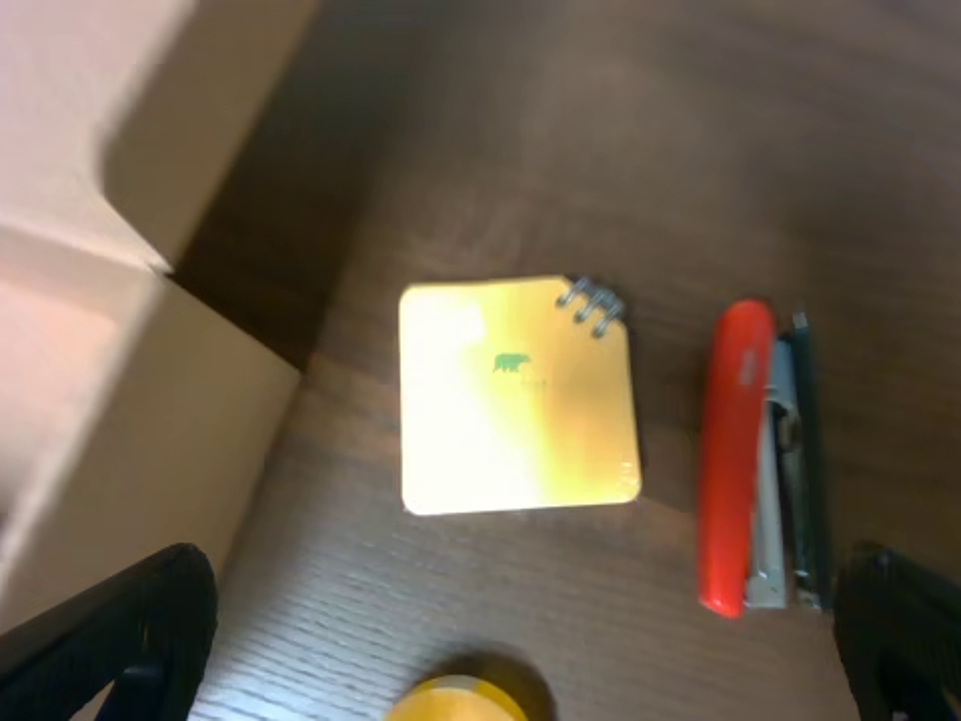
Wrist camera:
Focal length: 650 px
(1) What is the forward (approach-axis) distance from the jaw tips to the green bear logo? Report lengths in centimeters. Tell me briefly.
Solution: Approximately 13.6 cm.
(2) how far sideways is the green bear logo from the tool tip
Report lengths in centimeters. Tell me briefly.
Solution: From here, 0.3 cm left.
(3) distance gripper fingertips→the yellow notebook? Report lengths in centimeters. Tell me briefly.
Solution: 13.0 cm, roughly.
